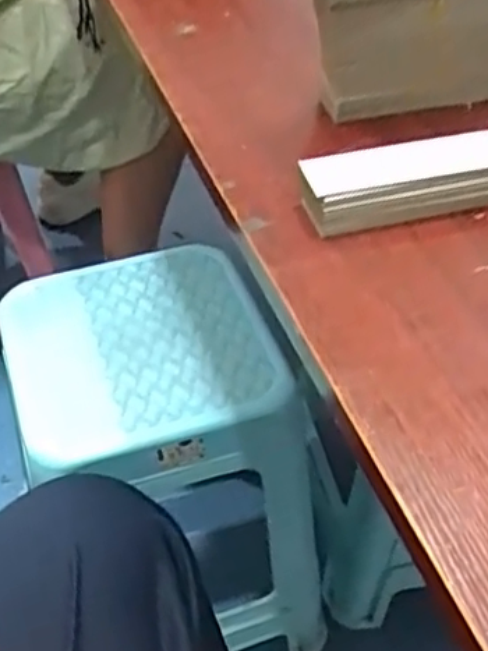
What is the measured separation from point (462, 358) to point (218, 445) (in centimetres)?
37.2

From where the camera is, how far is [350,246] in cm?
40.3

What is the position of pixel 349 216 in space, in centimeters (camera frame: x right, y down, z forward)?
(5.2, -5.3, 40.5)

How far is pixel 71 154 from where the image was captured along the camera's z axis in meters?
1.133

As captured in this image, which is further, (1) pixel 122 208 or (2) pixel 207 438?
(1) pixel 122 208

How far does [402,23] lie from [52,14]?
67.7 centimetres

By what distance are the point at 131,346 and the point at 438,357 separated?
0.433m

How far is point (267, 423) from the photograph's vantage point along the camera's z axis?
0.689m

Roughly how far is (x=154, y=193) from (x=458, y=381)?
1.330m

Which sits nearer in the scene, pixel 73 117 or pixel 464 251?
pixel 464 251

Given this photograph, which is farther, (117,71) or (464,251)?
(117,71)

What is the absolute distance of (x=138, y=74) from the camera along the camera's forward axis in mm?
1038

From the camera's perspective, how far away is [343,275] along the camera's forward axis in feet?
1.277

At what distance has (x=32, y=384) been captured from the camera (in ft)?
2.928

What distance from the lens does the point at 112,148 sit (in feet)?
3.719

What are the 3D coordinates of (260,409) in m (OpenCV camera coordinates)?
(0.013, 0.071, 0.680)

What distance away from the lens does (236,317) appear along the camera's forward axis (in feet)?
2.512

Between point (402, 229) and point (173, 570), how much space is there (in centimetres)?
21.8

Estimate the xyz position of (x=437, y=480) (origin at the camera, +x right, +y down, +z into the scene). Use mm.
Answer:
(72, 58, 300)

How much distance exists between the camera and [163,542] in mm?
436

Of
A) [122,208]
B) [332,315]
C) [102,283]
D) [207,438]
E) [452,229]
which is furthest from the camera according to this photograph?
[122,208]

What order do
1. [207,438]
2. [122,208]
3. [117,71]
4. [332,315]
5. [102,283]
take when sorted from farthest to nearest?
[122,208] > [117,71] > [102,283] > [207,438] > [332,315]

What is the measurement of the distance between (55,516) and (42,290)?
410 millimetres
